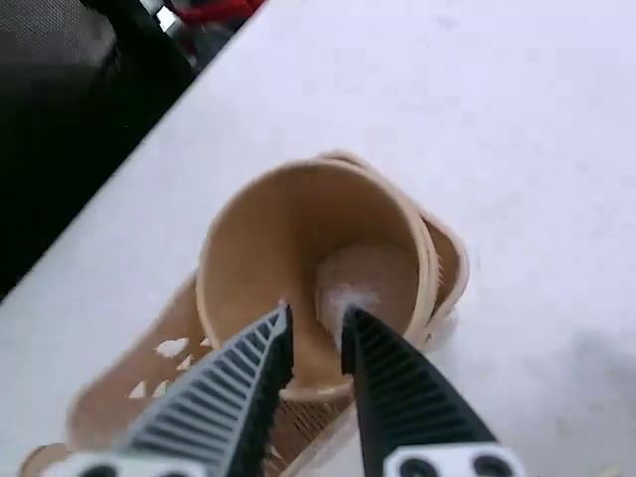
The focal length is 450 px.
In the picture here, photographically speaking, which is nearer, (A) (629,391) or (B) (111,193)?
(A) (629,391)

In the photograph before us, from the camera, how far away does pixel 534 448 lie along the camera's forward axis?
268mm

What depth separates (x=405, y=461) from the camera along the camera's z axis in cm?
7.3

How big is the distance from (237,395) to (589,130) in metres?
0.318

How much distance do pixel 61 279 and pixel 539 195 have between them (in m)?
0.421

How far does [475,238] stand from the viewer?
0.314 m

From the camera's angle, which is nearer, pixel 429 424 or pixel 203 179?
pixel 429 424

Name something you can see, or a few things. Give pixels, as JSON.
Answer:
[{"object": "brown paper cup", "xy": [308, 258]}, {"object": "beige basket", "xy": [119, 397]}]

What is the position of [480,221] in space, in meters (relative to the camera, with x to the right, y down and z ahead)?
(0.114, -0.014, 0.316)

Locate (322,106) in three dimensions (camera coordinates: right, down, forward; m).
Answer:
(0.003, -0.117, 0.391)

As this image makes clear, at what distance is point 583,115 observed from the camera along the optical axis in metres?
0.317

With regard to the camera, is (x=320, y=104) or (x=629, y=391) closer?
(x=629, y=391)

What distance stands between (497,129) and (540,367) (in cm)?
16.9

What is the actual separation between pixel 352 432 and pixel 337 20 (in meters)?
0.351

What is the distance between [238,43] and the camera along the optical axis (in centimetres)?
44.3

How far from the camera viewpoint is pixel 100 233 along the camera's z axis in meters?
0.428

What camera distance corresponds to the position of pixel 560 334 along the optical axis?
0.280 m

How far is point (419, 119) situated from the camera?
356 mm
